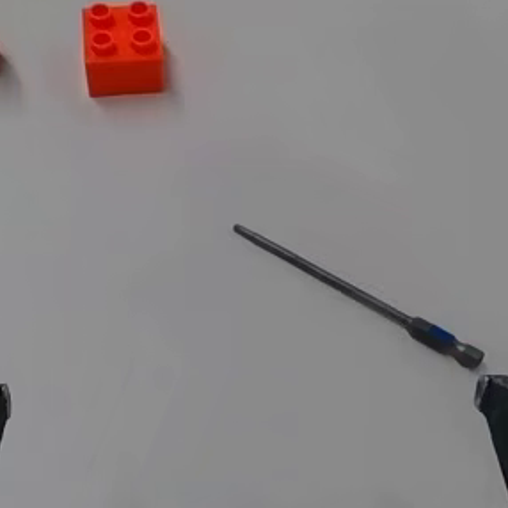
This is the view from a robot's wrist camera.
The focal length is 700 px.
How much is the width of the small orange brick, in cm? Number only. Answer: 3
